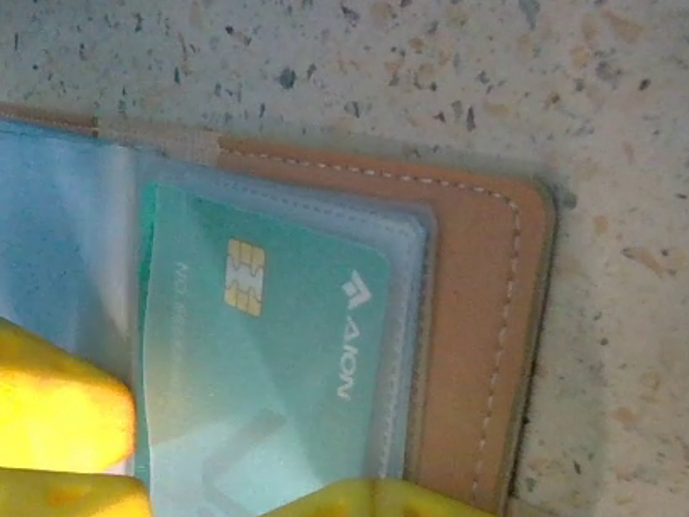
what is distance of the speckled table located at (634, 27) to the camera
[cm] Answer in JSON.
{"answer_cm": 6.9}
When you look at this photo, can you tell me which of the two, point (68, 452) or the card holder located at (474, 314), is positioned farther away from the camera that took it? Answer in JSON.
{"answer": "point (68, 452)"}
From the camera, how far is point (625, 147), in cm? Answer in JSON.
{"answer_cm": 7.1}
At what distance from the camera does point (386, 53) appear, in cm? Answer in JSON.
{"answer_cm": 9.2}
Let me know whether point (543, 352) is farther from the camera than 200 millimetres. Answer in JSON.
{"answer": false}
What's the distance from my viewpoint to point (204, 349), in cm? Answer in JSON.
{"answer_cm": 11.6}
